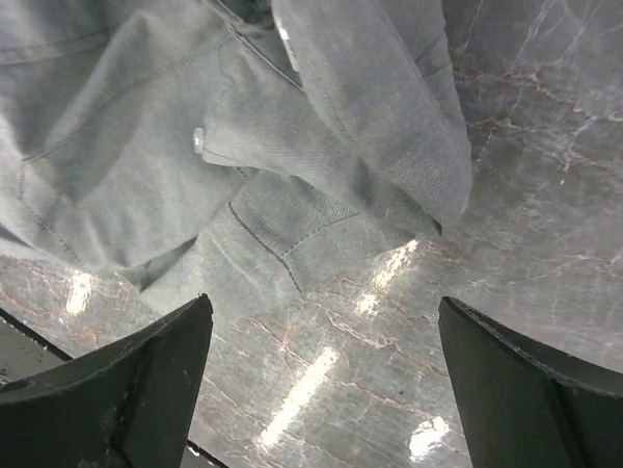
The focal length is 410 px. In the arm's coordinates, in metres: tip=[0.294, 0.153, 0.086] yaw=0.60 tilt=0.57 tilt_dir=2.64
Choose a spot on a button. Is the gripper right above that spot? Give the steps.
Button: pixel (198, 140)
Going straight down, the gripper lands at: (354, 259)
Gap right in the image ≈ -0.073 m
Gap up in the image ≈ 0.053 m
Image right, in the arm's axes = (cos(yaw), sin(yaw)) = (cos(0.60), sin(0.60)) = (0.825, 0.565)
Image up, in the arm's axes = (-sin(yaw), cos(yaw)) = (-0.565, 0.825)
Move = gap right * image right + gap up * image up = -0.073 * (0.825, 0.565) + 0.053 * (-0.565, 0.825) = (-0.090, 0.002) m
Target = tip + move = (0.294, 0.153) + (-0.090, 0.002) = (0.204, 0.155) m
Distance to move = sqrt((-0.090)^2 + 0.002^2) = 0.090 m
Lined up (within 0.02 m)? 0.090 >= 0.02, so no
